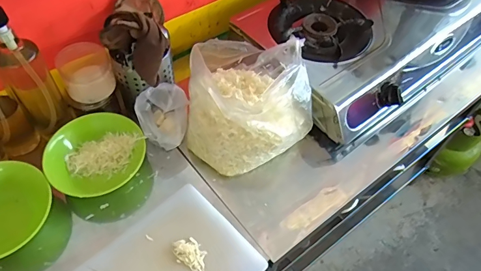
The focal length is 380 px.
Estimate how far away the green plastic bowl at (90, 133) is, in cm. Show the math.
Opposite edges: (43, 153), (145, 153)
Real span ≈ 18.2 cm
Span in the image = 145 - 43 = 102 px
Distance from the camera = focal length × real span / span in the image = 380 × 18.2 / 102 = 67.8 cm
